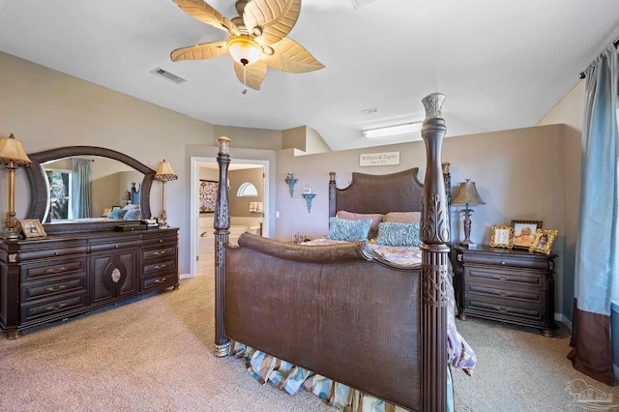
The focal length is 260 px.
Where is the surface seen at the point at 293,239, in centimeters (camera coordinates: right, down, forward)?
(-28, 59, 468)

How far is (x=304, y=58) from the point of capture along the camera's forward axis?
223 cm

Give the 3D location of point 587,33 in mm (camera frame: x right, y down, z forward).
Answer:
(2242, -1392, 2117)

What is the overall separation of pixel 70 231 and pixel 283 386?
3283mm

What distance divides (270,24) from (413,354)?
225 cm

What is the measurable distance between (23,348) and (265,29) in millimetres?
3376

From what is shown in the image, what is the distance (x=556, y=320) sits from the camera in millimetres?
2887

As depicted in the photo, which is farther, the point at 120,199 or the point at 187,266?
the point at 187,266

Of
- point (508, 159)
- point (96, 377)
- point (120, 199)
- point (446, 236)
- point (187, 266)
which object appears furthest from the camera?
point (187, 266)

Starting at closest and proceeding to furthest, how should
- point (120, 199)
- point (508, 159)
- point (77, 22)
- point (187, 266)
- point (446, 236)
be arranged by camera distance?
point (446, 236) < point (77, 22) < point (508, 159) < point (120, 199) < point (187, 266)

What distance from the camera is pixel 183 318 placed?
297cm

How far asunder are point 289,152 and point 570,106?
386 centimetres

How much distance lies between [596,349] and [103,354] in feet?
12.7

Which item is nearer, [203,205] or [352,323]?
[352,323]

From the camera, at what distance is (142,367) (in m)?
2.06

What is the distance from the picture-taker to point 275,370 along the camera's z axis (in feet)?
6.22

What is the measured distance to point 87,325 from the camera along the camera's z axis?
2.78 meters

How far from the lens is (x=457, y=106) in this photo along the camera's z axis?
3.86 metres

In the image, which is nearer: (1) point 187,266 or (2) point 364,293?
(2) point 364,293

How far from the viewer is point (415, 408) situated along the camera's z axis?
1.37 m

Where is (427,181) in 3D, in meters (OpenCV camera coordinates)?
(0.60, -0.13, 1.34)

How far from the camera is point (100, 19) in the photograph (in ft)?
7.48

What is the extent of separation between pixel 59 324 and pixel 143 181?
2.07m
